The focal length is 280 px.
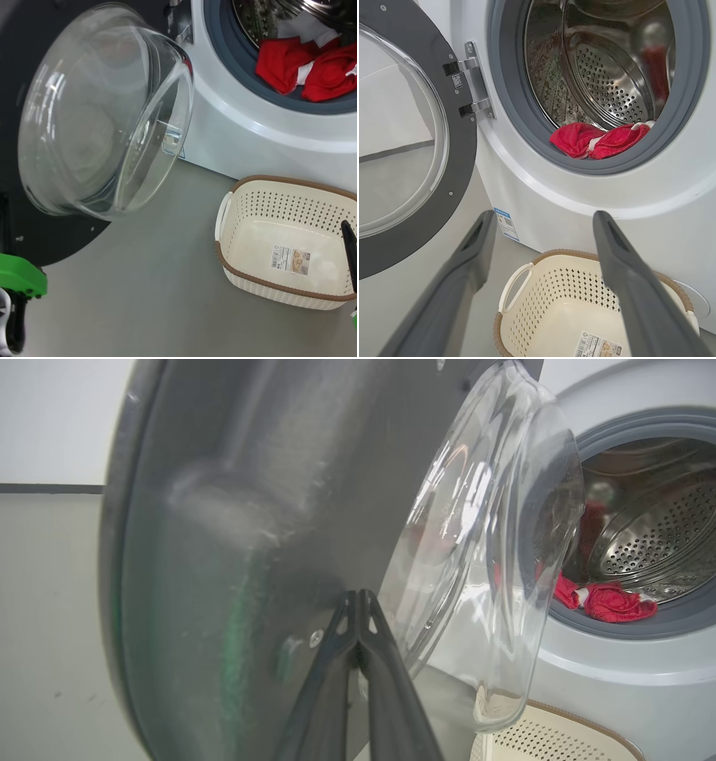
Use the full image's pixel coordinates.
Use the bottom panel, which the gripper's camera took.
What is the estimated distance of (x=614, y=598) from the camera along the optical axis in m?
0.462

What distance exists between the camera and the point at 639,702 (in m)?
0.431

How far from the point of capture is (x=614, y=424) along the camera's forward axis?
0.335m

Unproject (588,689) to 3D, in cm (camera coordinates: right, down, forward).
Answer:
(41.3, 24.4, 46.9)

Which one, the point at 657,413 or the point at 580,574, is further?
the point at 580,574

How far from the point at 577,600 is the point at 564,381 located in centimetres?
36.0

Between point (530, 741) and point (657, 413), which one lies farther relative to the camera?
point (530, 741)

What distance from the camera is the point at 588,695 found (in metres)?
0.474

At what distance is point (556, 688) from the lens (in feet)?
1.639

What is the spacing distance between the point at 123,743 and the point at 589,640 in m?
0.859

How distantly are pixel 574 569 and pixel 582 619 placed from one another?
1.022 ft

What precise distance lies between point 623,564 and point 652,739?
377 mm

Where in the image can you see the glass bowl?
(491,527)

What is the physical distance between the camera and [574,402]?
34.6 centimetres

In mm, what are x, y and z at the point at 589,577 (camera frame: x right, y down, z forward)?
(589, 61, 676)

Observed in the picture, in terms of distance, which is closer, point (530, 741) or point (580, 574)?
point (530, 741)

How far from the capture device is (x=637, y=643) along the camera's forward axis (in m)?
0.418

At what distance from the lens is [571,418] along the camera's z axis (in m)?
0.353
